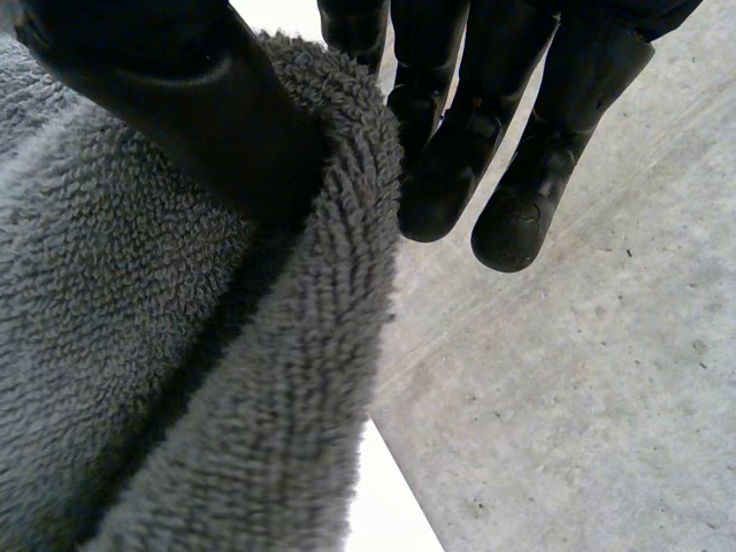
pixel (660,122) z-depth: 22.1 in.
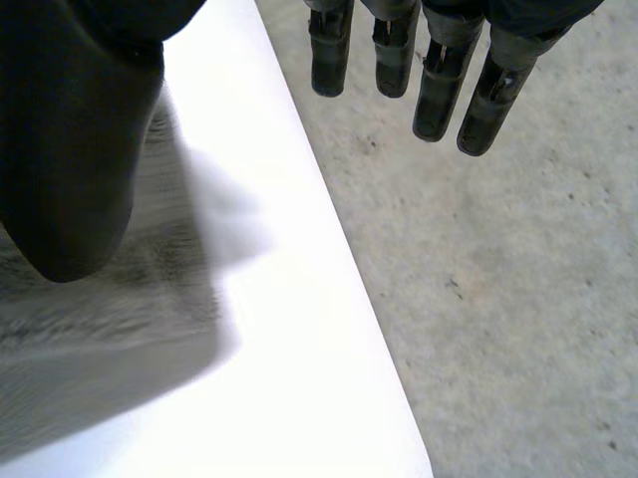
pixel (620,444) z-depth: 17.5 in.
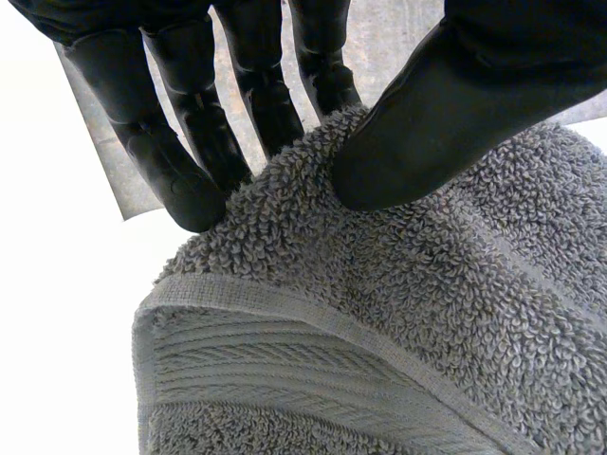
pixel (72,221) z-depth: 20.8 in.
